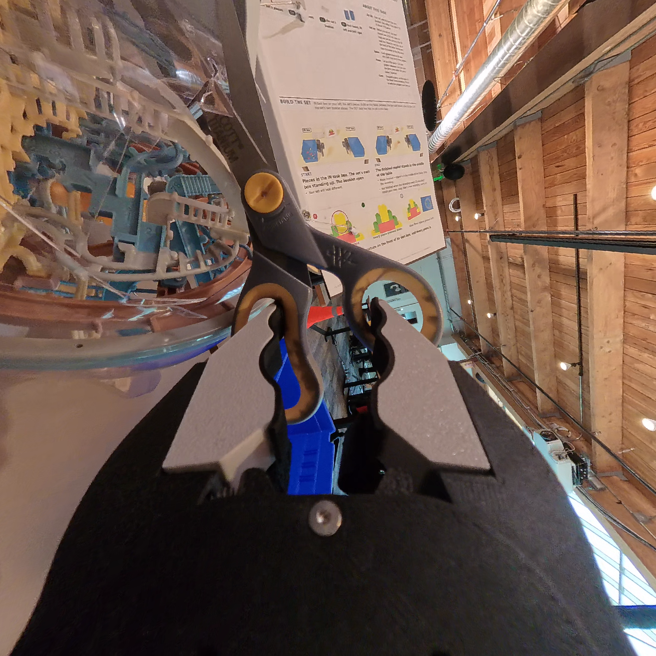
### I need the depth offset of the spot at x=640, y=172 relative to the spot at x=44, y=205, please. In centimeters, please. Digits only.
231.6

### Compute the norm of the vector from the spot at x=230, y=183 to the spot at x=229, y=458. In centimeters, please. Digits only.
11.5

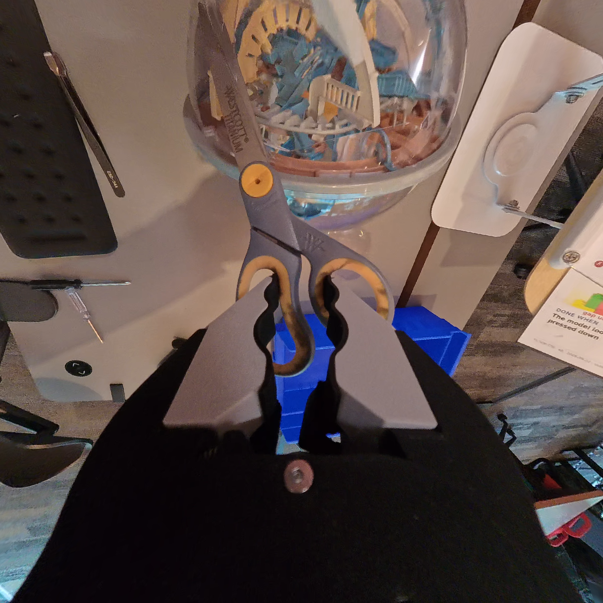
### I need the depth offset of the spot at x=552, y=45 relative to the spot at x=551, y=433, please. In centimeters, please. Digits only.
-254.3

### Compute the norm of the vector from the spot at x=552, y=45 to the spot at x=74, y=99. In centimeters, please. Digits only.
52.5

